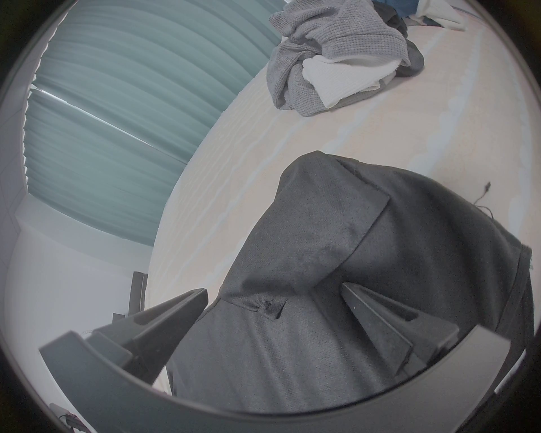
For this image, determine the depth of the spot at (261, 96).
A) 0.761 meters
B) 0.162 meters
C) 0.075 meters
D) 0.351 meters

D

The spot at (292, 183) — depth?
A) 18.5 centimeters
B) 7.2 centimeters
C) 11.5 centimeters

C

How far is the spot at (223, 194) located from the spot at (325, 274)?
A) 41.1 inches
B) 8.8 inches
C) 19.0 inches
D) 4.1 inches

B

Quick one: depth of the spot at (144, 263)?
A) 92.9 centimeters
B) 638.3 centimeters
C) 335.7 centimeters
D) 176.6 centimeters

D

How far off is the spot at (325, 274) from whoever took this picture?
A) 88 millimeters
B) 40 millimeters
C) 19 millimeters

A

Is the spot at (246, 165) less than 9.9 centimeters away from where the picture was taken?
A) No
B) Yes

A

